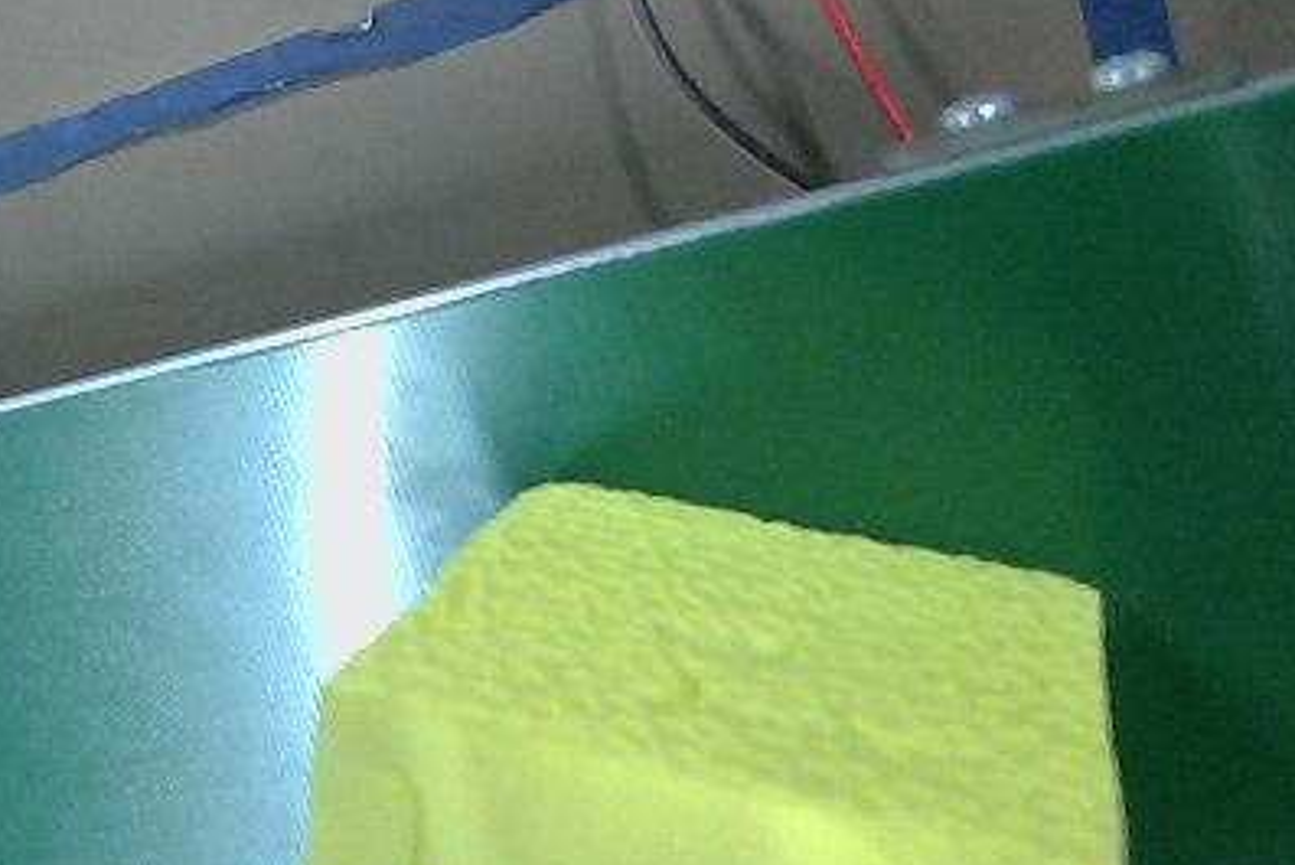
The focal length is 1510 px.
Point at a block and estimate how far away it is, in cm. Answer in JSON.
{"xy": [706, 847], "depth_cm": 10.8}
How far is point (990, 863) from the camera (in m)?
0.10
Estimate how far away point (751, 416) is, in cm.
15.7
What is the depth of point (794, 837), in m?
0.10
